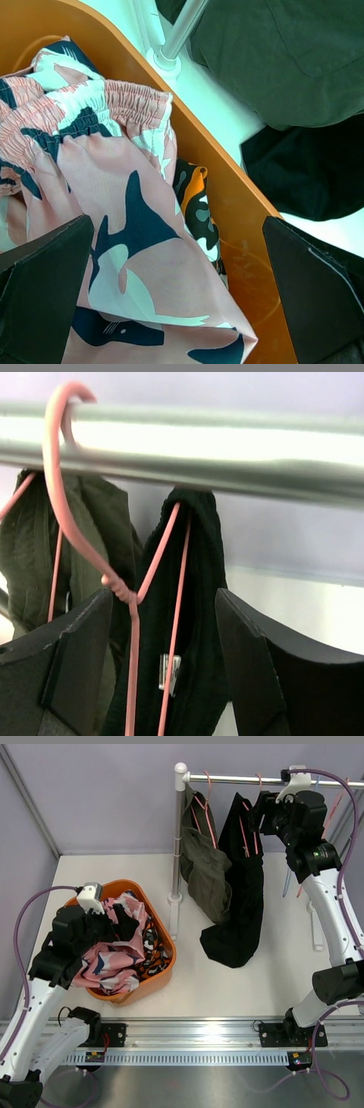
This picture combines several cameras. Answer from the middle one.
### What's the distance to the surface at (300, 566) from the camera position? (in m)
The distance from the camera to the surface at (300, 566) is 0.624 meters.

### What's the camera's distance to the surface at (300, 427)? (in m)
Looking through the camera, the surface at (300, 427) is about 0.067 meters away.

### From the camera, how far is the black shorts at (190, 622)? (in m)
The black shorts at (190, 622) sit 0.274 meters from the camera.

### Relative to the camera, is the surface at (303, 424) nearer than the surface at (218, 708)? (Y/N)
Y

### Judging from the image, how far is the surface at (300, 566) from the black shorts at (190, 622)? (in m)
The direct distance between the surface at (300, 566) and the black shorts at (190, 622) works out to 0.425 meters.

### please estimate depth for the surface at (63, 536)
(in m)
The distance from the camera to the surface at (63, 536) comes out to 0.324 meters.

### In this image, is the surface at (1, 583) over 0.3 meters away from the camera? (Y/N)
Y

